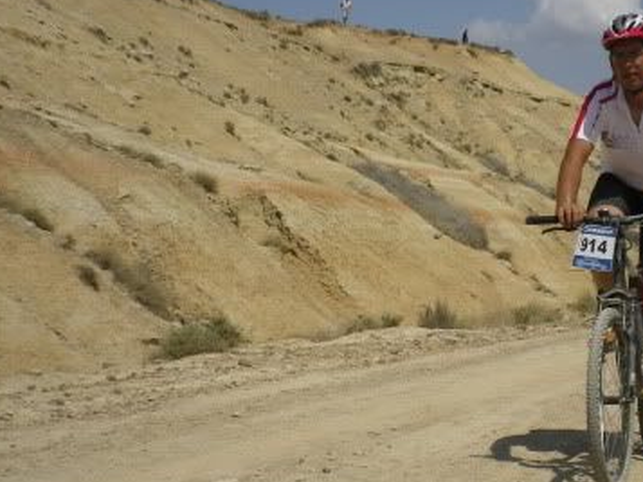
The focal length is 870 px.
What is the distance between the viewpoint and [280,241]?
15.5 metres

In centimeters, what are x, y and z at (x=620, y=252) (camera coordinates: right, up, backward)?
(171, -7, -479)

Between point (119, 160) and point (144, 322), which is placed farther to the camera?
point (119, 160)

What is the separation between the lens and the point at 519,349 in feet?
33.4

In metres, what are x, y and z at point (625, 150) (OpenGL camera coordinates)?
(1.85, 0.56, -5.09)

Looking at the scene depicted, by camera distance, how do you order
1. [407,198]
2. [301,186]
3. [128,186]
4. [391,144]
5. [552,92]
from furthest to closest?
1. [552,92]
2. [391,144]
3. [407,198]
4. [301,186]
5. [128,186]

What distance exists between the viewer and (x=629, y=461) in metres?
4.66

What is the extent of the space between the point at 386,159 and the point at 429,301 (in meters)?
9.43

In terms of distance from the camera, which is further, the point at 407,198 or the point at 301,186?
the point at 407,198

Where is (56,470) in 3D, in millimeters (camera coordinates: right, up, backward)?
(-1493, -1323, -5359)

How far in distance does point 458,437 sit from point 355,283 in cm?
983

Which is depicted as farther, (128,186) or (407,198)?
(407,198)

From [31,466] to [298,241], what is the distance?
33.8ft

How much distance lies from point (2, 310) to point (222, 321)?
2.85 metres

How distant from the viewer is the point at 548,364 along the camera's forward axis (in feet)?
28.7

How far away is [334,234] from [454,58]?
4606 cm

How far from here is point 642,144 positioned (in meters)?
5.01

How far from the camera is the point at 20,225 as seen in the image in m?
11.7

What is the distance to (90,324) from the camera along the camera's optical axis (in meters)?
10.5

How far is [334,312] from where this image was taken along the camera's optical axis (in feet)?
47.8

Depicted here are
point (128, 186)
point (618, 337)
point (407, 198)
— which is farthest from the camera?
point (407, 198)

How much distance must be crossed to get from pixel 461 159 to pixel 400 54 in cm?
2153

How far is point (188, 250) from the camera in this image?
43.8ft
